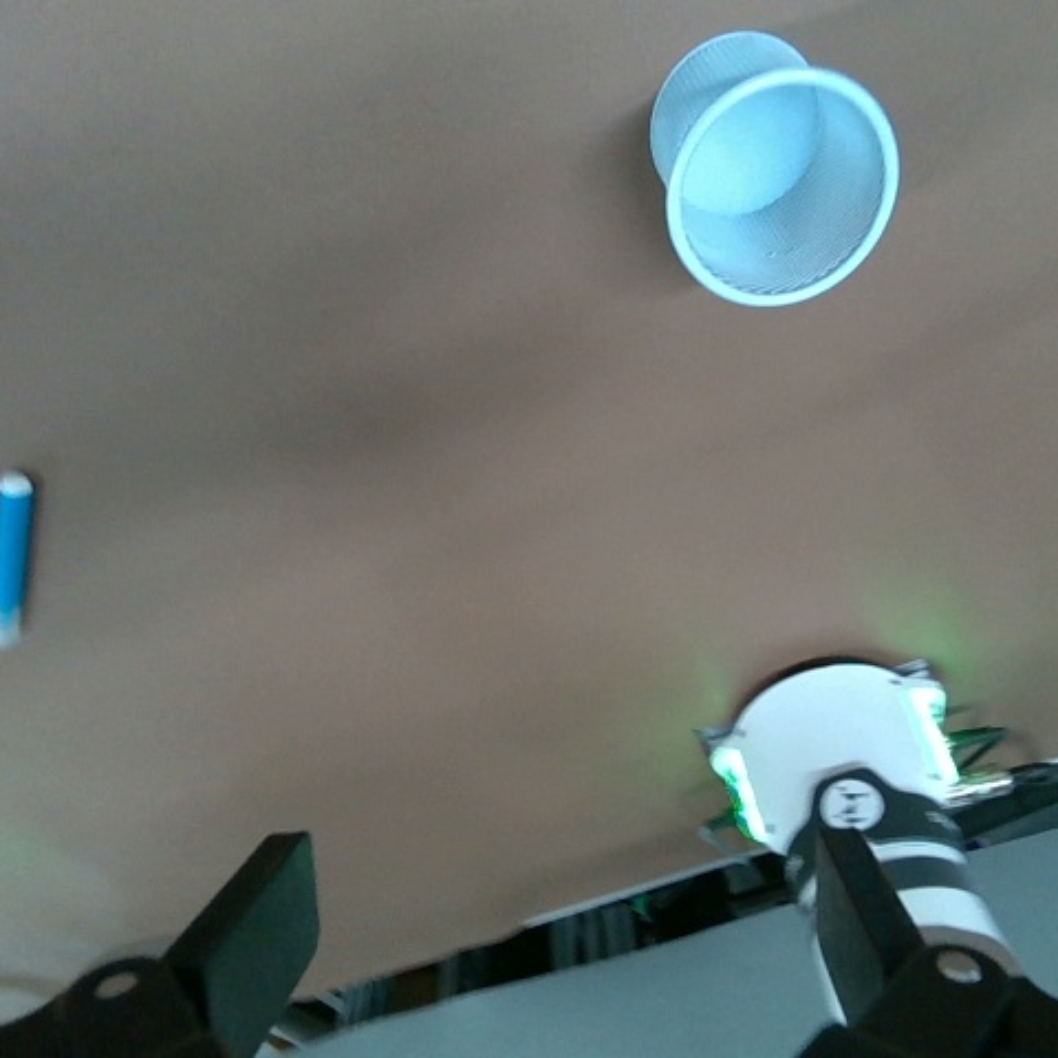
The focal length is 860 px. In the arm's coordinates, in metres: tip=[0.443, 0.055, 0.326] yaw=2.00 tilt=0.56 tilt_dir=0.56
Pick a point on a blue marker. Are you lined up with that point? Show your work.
Blue marker: pixel (16, 490)
Spot straight below the gripper: (537, 239)
Gap right in the image ≈ -0.293 m
Gap up in the image ≈ -0.120 m
Image right, in the arm's axes = (cos(yaw), sin(yaw)) = (cos(2.00), sin(2.00)) = (-0.416, 0.909)
Image up, in the arm's axes = (-sin(yaw), cos(yaw)) = (-0.909, -0.416)
Move = gap right × image right + gap up × image up = -0.293 × (-0.416, 0.909) + (-0.120) × (-0.909, -0.416) = (0.231, -0.216) m
Goal = tip + move = (0.443, 0.055) + (0.231, -0.216) = (0.674, -0.161) m
Length of the move = √(0.231² + (-0.216)²) = 0.316 m
Lined up (within 0.02 m)? 0.316 ≥ 0.02, so no
